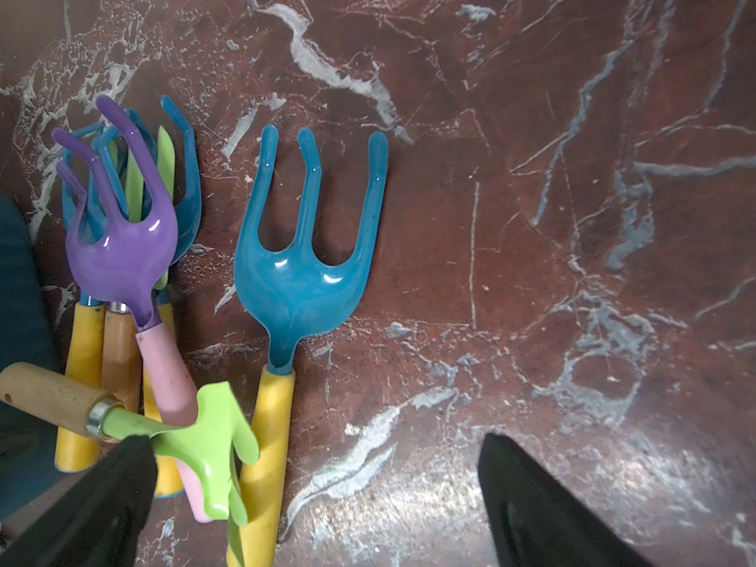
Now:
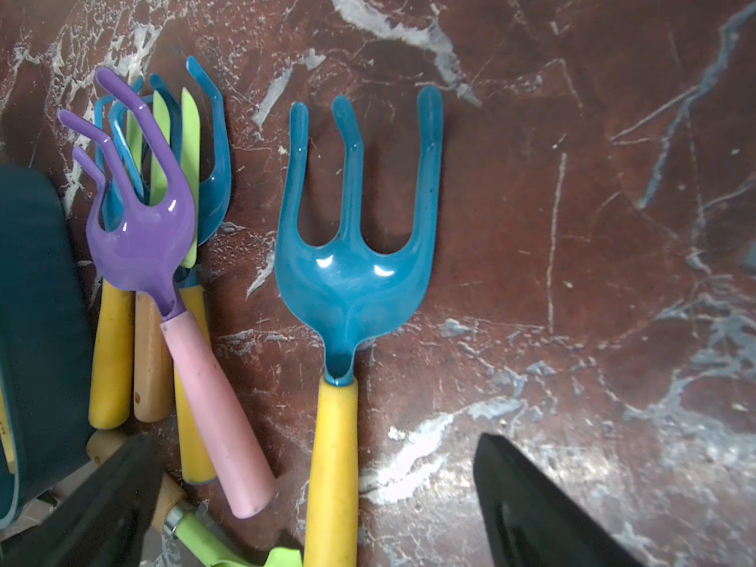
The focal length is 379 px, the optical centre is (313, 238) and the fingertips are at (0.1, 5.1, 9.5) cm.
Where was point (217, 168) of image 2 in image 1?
[188, 195]
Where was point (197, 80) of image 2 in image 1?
[171, 115]
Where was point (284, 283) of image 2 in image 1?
[243, 286]
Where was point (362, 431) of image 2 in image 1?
[322, 430]
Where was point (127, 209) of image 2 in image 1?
[110, 224]
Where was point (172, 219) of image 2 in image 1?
[154, 235]
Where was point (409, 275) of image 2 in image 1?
[351, 282]
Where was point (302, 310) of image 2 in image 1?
[255, 308]
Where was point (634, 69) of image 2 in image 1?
[523, 118]
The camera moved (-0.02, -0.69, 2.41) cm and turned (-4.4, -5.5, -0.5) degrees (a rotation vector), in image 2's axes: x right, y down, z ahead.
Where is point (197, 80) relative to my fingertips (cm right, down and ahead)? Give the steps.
Match in image 1: (171, 115)
Lens distortion: small
Without the rotation = (171, 115) rotated by (4.4, 5.5, 0.5) degrees = (209, 85)
Parallax in x = 209 - 197 = 12 px
Pixels from centre = 209 - 313 = -104 px
Depth = (focal length * move right - pixels from centre * move ahead) / parallax = (379 * (-0.02) - (-104) * 2.41) / 12 = (-7.58 - (-250.64)) / 12 = 243.06 / 12 = 20.3 cm
Right of the camera: about -6.2 cm
Down from the camera: about -7.8 cm
Offset = (right, down, depth) - fingertips = (-6.2, -7.8, 20.3) - (0.1, 5.1, 9.5) = (-6.3, -12.9, 10.8) cm
Between the fingers? no
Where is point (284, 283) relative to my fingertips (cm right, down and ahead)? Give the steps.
Match in image 1: (243, 286)
Lens distortion: small, but non-square pixels can throw off triangulation
Depth by eye: about 17.8 cm
Right of the camera = (x - centre x) * depth / focal length = (284 - 313) * 17.8 / 379 = -1.4 cm
Down from the camera = (y - centre y) * depth / focal length = (283 - 238) * 17.8 / 379 = 2.1 cm
Offset = (right, down, depth) - fingertips = (-1.4, 2.1, 17.8) - (0.1, 5.1, 9.5) = (-1.5, -3.0, 8.3) cm
Between the fingers? no
